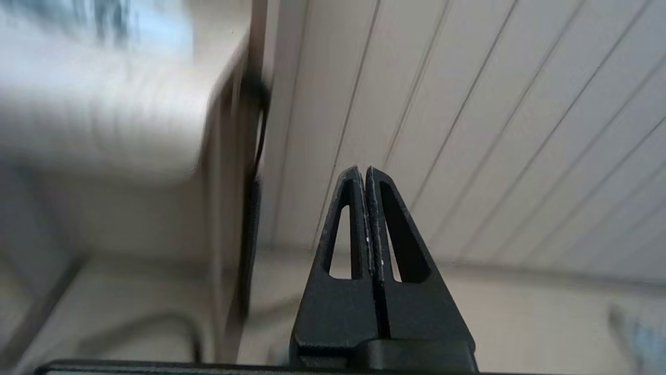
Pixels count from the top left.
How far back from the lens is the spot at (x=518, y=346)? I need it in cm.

about 103.5 centimetres

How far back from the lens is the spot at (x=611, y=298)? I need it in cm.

about 121.2 centimetres

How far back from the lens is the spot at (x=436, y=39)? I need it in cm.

about 65.2 centimetres

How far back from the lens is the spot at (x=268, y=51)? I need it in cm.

about 43.2 centimetres

